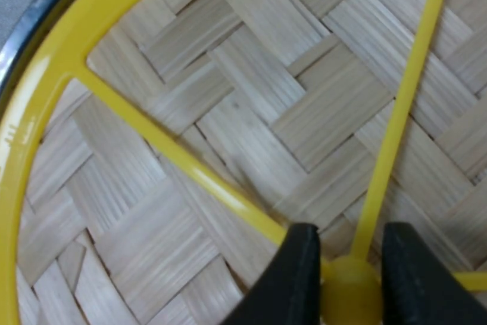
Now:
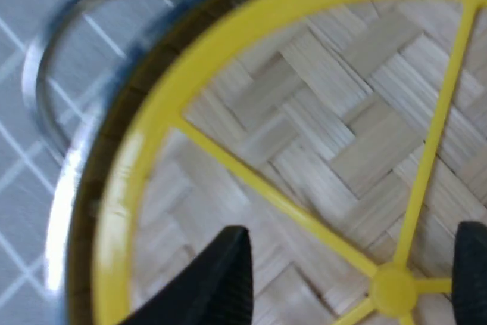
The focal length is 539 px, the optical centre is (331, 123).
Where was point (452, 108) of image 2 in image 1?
[431, 55]
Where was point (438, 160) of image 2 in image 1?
[412, 122]
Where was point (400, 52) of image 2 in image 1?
out of view
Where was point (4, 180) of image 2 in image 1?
out of view
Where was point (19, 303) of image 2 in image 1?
out of view
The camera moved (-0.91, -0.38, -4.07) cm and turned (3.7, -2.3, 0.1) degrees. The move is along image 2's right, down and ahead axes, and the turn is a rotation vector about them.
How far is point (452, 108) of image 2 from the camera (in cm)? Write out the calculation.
Match in image 1: (431, 55)
Lens distortion: small
Without the rotation = (431, 55) rotated by (-3.7, 2.3, -0.1) degrees = (453, 90)
Parallax in y = 90 - 108 = -18 px
Pixels from centre = 90 - 123 = -33 px
Depth = (focal length * move down - pixels from centre * move ahead) / parallax = (539 * (-0.38) - (-33) * (-4.07)) / (-18) = (-204.82 - 134.31) / (-18) = -339.13 / (-18) = 18.8 cm
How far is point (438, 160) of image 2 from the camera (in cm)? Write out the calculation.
Match in image 1: (412, 122)
Lens distortion: small
Without the rotation = (412, 122) rotated by (-3.7, 2.3, -0.1) degrees = (434, 157)
Parallax in x = 434 - 438 = -4 px, too small to triangulate
Estimated depth ≈ 18.3 cm
